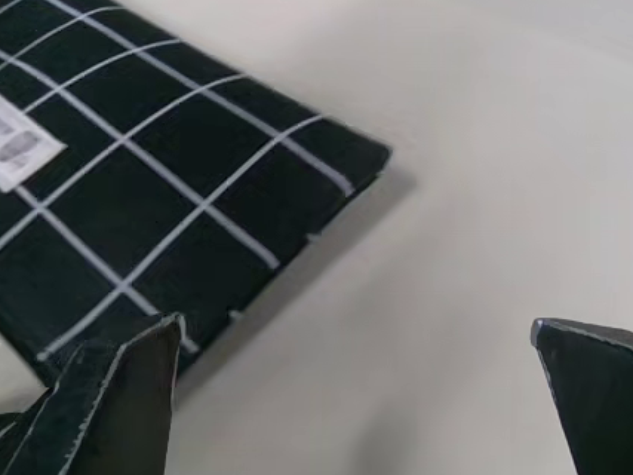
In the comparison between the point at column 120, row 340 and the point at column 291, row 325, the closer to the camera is the point at column 120, row 340.
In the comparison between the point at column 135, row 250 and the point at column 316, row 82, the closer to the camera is the point at column 135, row 250.
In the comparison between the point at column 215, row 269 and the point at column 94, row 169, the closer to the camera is the point at column 215, row 269.
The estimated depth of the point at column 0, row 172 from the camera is 21.7 cm.
